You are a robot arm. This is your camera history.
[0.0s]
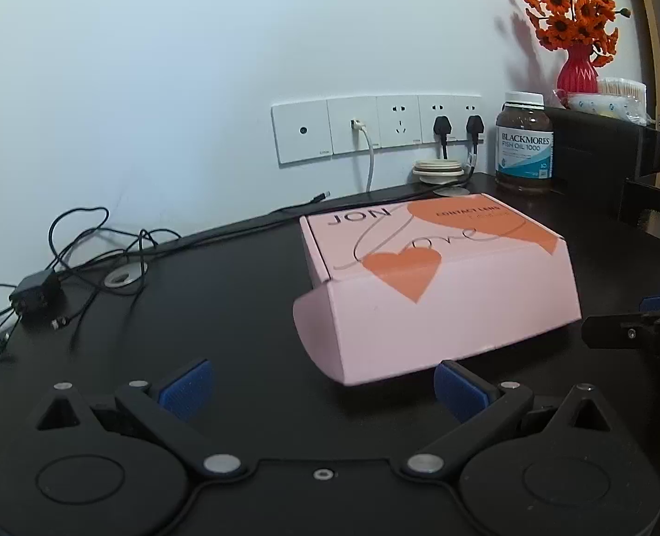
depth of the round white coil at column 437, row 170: 53.2 cm
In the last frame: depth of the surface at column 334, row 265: 19.7 cm
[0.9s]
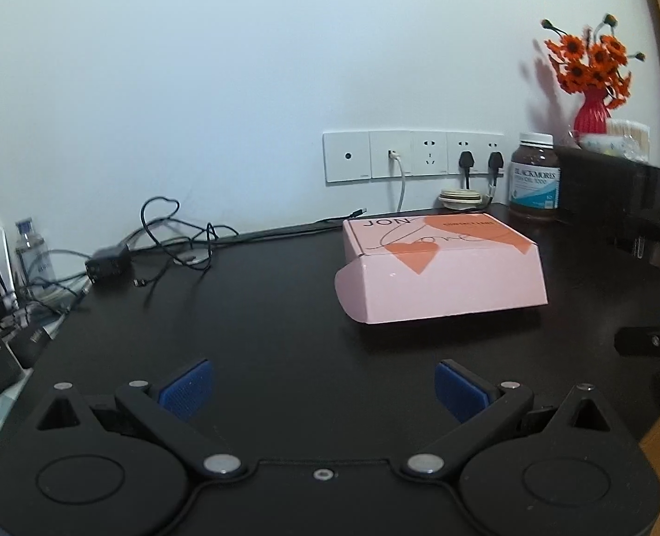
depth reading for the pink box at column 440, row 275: 27.5 cm
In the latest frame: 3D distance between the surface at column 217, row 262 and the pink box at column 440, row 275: 30.5 cm
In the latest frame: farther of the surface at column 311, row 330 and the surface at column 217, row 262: the surface at column 217, row 262
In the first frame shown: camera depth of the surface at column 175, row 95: 40.6 cm
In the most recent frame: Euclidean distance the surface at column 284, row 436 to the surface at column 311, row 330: 11.6 cm
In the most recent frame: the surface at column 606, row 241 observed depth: 46.6 cm
